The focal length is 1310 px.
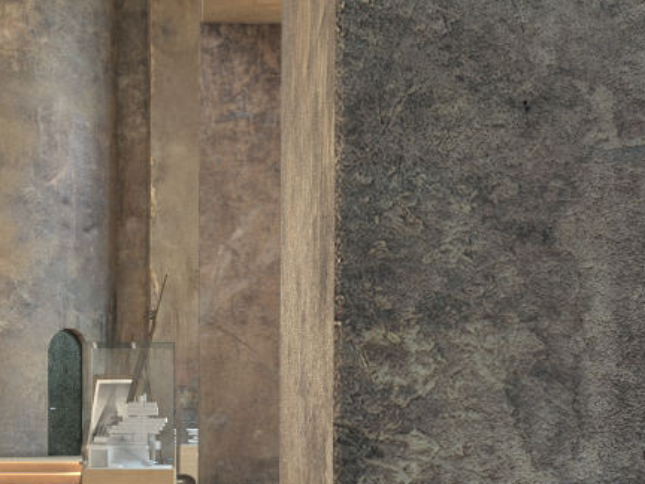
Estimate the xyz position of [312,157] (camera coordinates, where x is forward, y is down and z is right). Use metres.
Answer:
(2.08, -0.13, -0.02)

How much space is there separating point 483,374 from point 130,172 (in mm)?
23559

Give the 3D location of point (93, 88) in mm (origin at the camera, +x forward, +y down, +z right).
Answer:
(24211, -2746, -4161)

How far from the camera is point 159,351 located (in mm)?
53372

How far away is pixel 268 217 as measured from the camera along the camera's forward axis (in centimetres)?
951

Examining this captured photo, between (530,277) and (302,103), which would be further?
(302,103)

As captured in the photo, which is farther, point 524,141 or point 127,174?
point 127,174

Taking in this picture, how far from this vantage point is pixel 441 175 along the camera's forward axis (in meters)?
1.75

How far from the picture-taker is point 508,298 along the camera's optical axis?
174 centimetres

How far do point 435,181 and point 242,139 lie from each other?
7867mm

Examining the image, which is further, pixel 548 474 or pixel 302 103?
pixel 302 103

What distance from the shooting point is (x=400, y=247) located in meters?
1.74

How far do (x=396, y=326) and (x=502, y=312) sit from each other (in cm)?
14

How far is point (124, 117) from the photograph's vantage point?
2506 cm

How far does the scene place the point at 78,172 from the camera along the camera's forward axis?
23693mm

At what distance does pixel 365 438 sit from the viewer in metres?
1.70

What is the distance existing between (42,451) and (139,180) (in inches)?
219

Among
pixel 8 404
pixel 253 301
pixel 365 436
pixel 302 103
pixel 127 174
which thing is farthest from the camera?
pixel 127 174

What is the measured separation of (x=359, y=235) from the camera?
173 cm

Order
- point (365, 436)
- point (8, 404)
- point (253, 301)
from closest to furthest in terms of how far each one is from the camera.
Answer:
point (365, 436)
point (253, 301)
point (8, 404)

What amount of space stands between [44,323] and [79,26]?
5.39 m

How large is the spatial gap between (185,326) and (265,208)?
22.9 feet

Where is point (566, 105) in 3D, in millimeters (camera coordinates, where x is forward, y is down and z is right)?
(1779, -170, 311)
